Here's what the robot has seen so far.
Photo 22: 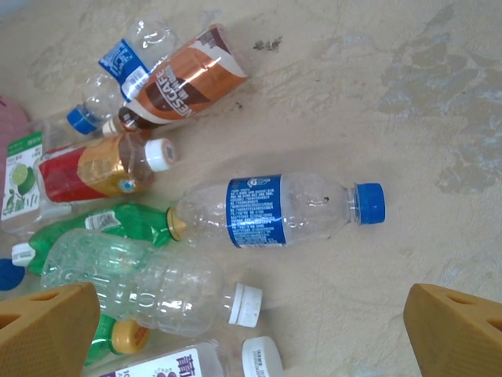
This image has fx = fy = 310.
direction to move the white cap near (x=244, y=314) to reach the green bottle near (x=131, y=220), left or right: left
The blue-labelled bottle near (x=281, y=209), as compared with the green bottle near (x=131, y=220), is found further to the right in the image.
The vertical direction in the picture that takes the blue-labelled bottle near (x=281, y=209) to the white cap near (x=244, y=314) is down.
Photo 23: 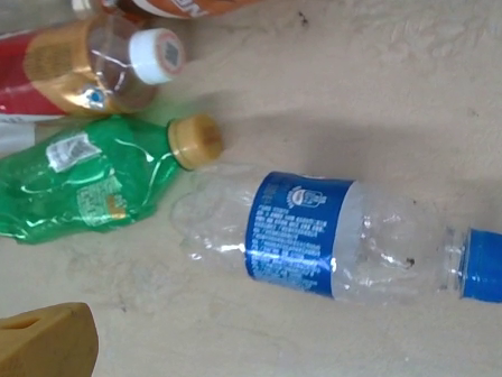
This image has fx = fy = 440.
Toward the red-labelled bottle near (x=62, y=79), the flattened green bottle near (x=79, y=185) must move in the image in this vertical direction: up.
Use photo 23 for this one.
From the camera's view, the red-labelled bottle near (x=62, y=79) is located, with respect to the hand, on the left.
